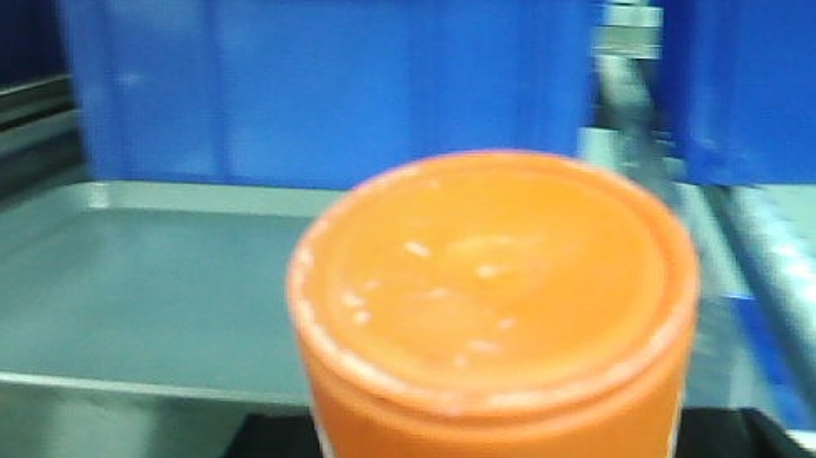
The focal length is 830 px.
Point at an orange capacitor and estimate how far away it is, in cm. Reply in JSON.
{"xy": [492, 286], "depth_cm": 8.7}
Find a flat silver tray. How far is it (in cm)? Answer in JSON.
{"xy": [141, 286], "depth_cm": 42.1}
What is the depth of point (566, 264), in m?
0.089
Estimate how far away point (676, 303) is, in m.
0.082
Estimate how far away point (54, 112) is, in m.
0.709
